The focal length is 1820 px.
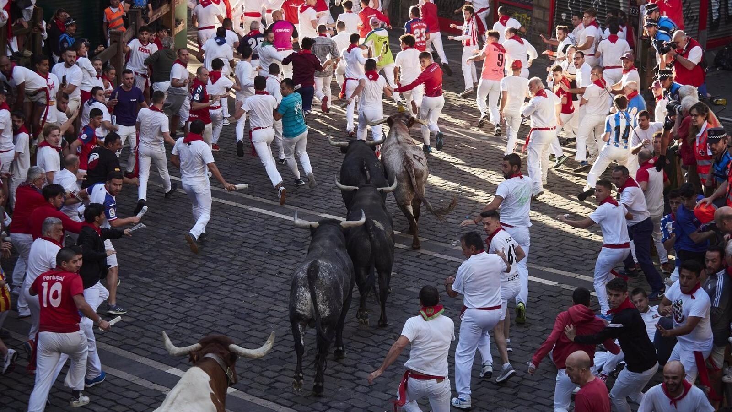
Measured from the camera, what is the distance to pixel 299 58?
38844 mm

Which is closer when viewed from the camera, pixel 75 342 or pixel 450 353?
pixel 75 342

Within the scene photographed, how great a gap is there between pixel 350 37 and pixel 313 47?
4.16 ft

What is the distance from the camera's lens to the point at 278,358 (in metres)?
23.3

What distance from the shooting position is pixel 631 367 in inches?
777

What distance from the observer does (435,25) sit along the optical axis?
49.1 m

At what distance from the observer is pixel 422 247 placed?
99.0 feet

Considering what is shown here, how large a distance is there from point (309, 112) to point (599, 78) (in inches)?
315

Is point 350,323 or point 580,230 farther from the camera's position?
point 580,230

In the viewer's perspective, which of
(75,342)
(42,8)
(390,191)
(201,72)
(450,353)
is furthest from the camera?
(42,8)

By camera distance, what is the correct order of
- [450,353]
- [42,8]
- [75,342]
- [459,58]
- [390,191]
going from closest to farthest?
[75,342] → [450,353] → [390,191] → [42,8] → [459,58]

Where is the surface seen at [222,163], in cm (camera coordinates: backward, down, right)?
(-3712, -86, -293)

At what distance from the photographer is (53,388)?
2170 centimetres

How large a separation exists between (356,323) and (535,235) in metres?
6.62

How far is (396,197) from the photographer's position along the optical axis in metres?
30.2

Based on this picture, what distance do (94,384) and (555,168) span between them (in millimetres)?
17426

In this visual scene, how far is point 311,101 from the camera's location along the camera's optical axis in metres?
40.5

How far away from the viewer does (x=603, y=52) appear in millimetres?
42531

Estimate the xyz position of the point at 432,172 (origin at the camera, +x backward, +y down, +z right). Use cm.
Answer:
(-3669, -67, 133)

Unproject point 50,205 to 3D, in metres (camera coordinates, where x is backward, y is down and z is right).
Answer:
(-23.66, -0.01, -4.11)

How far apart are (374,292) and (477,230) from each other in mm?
6695

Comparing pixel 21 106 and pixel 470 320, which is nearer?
pixel 470 320

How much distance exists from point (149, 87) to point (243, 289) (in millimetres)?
14825
